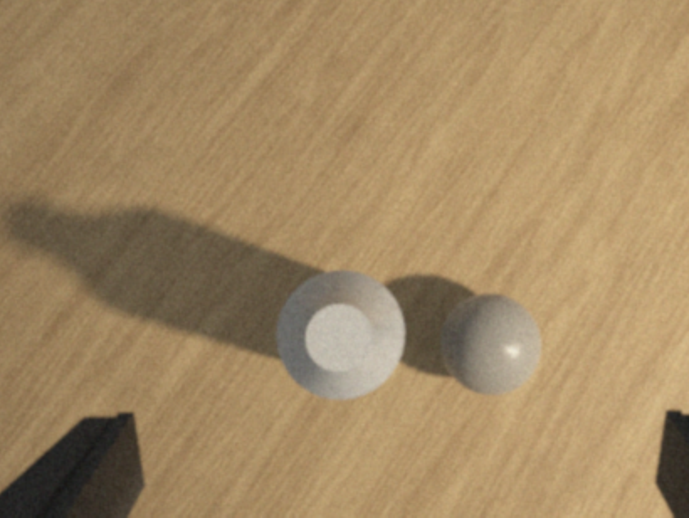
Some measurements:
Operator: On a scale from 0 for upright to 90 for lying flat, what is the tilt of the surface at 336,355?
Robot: 90°
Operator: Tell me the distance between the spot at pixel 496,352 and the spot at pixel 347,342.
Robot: 0.147 metres
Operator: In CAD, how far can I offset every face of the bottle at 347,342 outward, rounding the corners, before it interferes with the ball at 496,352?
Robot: 0.033 metres
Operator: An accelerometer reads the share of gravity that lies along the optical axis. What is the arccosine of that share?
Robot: 5°
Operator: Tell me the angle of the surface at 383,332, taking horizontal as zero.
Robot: 59°
